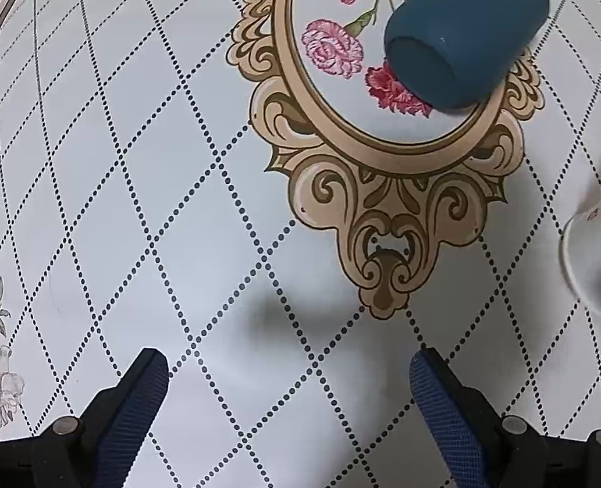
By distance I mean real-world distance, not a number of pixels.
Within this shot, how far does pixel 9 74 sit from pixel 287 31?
270mm

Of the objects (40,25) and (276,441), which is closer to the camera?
(276,441)

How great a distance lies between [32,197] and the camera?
20.8 cm

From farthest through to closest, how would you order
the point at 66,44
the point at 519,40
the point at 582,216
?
the point at 66,44 → the point at 582,216 → the point at 519,40

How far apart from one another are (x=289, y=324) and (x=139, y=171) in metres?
0.13

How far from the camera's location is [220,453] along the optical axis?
183mm

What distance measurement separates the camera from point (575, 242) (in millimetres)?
182

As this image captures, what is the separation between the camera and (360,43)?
0.664 ft

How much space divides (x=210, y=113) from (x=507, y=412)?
10.30 inches

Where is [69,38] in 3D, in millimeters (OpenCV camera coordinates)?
(-197, -181, 221)

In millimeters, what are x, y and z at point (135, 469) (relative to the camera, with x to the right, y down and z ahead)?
(-110, 151, 184)

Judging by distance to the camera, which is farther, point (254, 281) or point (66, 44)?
point (66, 44)

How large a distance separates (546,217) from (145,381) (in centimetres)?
22.8

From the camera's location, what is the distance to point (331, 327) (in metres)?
0.19

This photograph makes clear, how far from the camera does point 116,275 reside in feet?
0.65

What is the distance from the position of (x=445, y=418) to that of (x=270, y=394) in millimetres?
124

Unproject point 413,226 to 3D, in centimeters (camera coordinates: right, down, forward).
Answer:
(6.3, -1.0, 19.0)

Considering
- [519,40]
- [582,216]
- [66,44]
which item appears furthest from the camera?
[66,44]

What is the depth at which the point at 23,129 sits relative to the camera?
216 mm

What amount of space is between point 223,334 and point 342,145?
0.13 metres

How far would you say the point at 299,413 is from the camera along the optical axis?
0.601 feet

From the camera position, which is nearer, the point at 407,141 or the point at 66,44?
the point at 407,141

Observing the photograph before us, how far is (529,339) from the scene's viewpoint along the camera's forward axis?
0.18 meters
